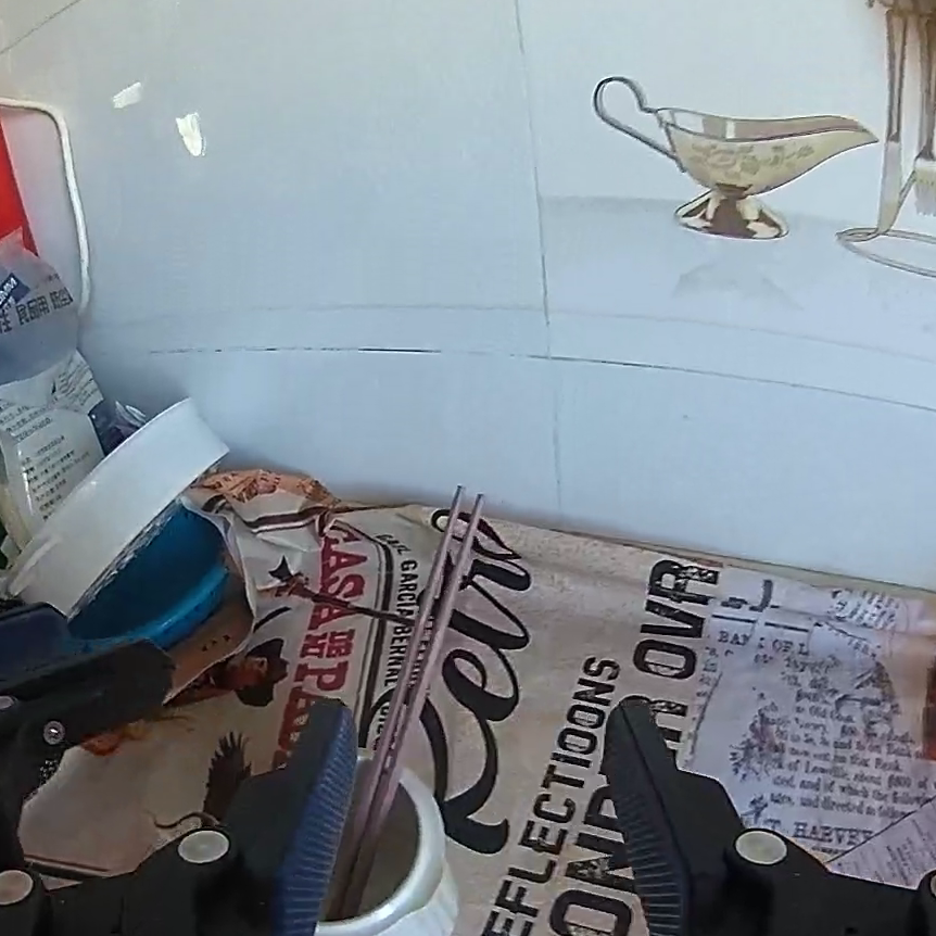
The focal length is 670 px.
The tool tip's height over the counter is 228 millimetres.
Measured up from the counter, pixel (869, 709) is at 0 millimetres.
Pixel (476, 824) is 0 millimetres above the counter.
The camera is 341 millimetres above the counter.
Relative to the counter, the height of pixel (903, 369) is 192 millimetres.
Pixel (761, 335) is 197 millimetres above the counter.
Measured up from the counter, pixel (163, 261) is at 246 millimetres.
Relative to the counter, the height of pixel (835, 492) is 107 millimetres.
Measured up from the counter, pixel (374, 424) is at 114 millimetres.
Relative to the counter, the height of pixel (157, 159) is 322 millimetres.
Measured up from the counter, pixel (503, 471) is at 86 millimetres.
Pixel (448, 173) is 281 millimetres above the counter.
